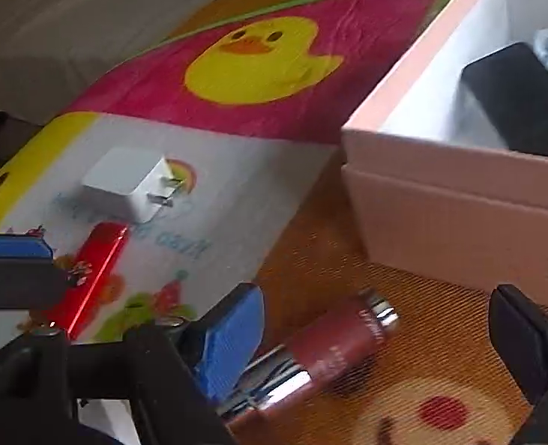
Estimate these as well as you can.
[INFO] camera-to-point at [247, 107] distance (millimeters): 342
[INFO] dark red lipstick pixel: [333, 350]
